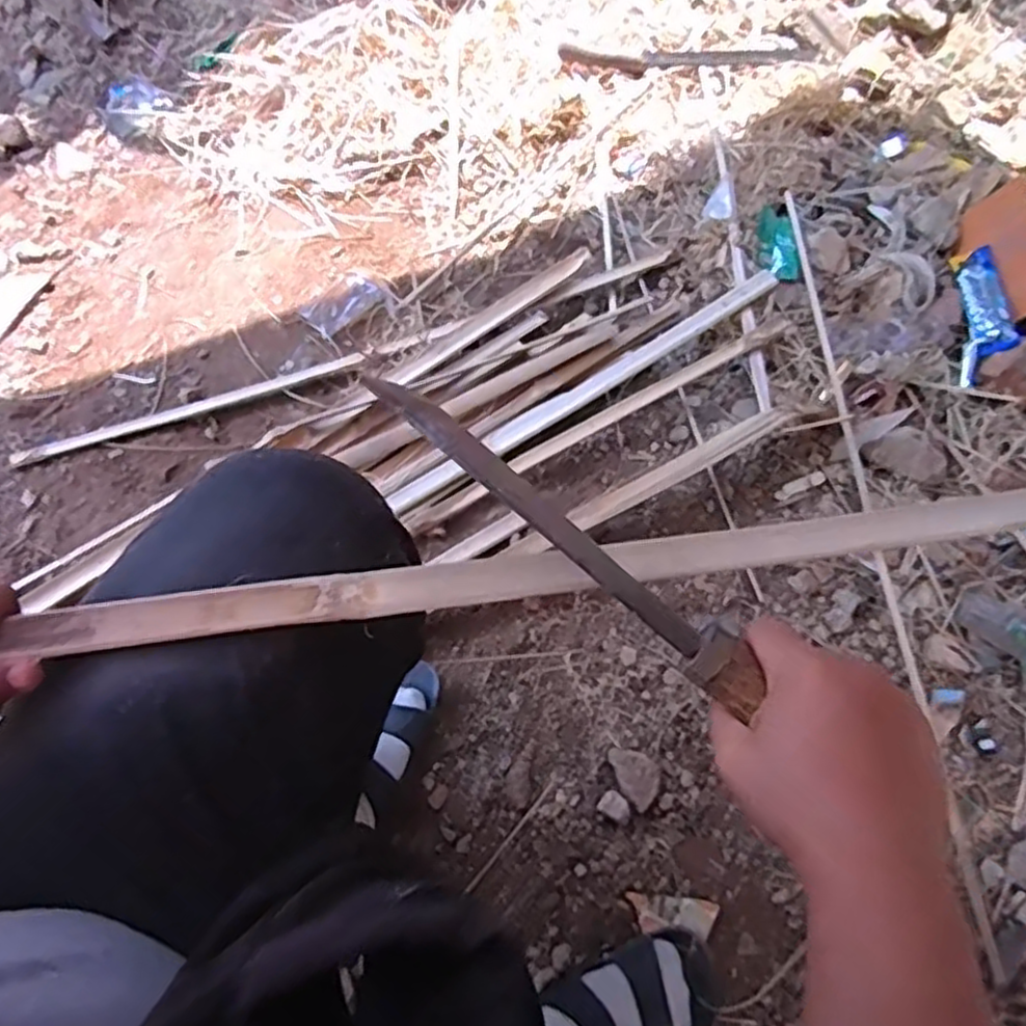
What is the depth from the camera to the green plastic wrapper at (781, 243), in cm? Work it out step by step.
Opposite edges: (768, 205), (781, 282)
True span across the line of sight ≈ 10.8 cm
Apparent span = √((781 - 768)² + (282 - 205)²) = 78 px
Focal length ≈ 750 px
Distance from the camera = focal length × true span / apparent span = 750 × 10.8 / 78 = 103.8 cm
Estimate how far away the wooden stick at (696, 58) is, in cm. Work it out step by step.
Opposite edges: (557, 50), (805, 57)
True span across the line of sight ≈ 38.7 cm
Apparent span = √((805 - 557)² + (57 - 50)²) = 248 px
Distance from the camera = focal length × true span / apparent span = 750 × 38.7 / 248 = 117.0 cm
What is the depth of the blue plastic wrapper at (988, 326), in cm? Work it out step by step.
Opposite edges: (968, 255), (973, 387)
True span across the line of sight ≈ 16.7 cm
Apparent span = √((973 - 968)² + (387 - 255)²) = 132 px
Distance from the camera = focal length × true span / apparent span = 750 × 16.7 / 132 = 94.9 cm
